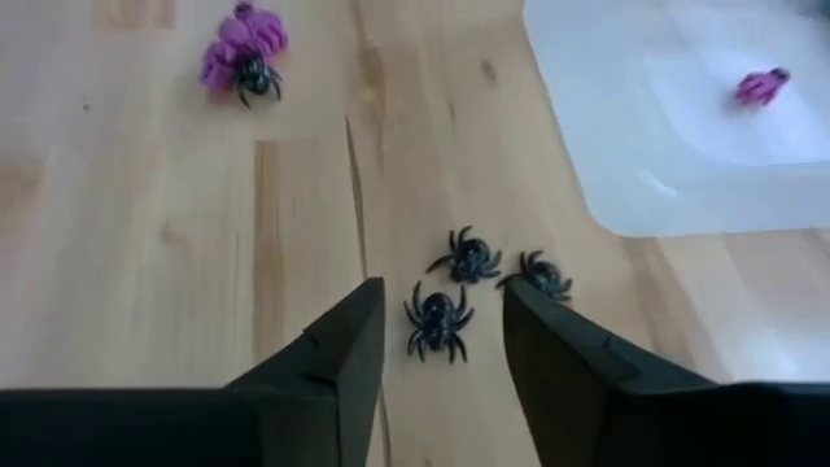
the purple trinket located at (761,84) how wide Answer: Approx. 2.0 cm
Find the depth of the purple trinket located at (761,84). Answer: Approx. 24.3 cm
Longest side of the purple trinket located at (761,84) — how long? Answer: Approx. 3.2 cm
